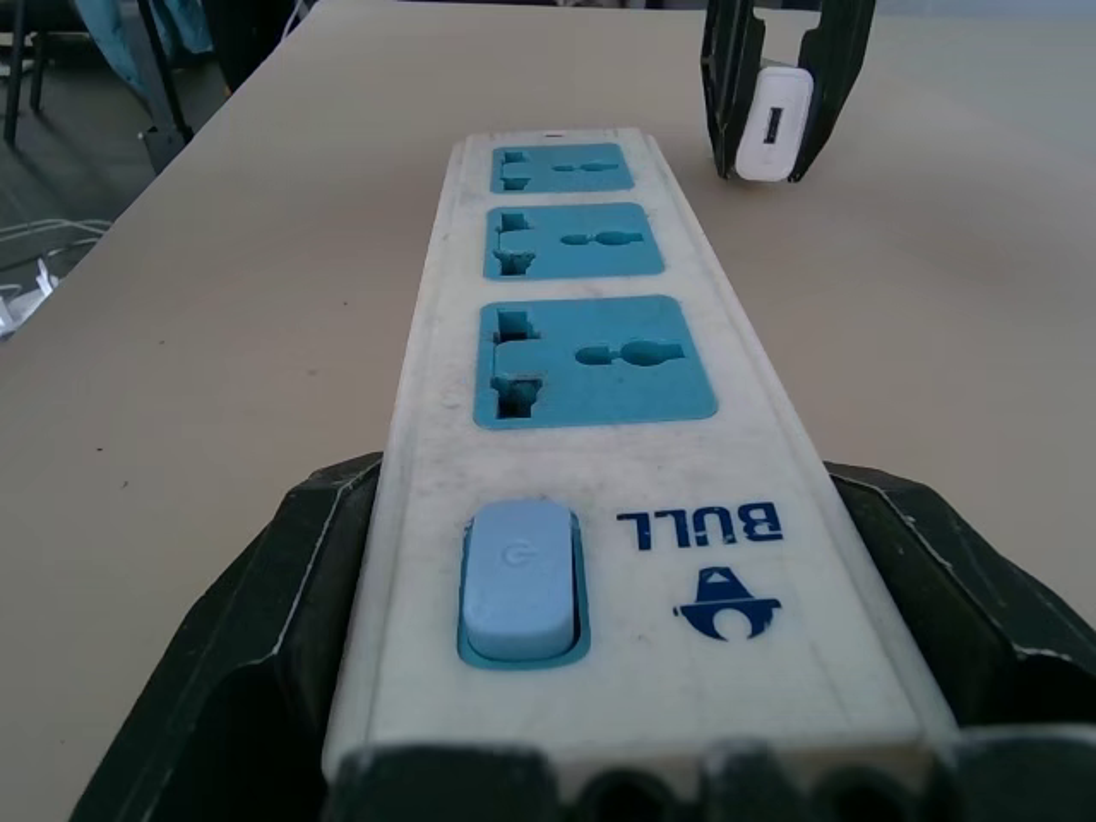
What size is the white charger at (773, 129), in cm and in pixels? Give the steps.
Physical size ≈ 4.0 cm
Endpoints: (760, 181), (789, 68)
Size in the image = sqrt((789 - 760)^2 + (181 - 68)^2) = 117 px
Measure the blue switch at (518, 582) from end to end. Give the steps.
Physical size ≈ 1.7 cm
Endpoints: (518, 500), (518, 661)
Size in the image = 661 - 500 = 161 px
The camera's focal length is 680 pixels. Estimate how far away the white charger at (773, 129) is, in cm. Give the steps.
Depth = focal length * physical size / size in the image = 680 * 4.0 / 117 = 23.2 cm
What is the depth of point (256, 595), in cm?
6.2
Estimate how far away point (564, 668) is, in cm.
6.2
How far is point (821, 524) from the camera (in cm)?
7.2
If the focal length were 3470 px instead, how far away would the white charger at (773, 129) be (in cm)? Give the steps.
Depth = focal length * physical size / size in the image = 3470 * 4.0 / 117 = 118.6 cm
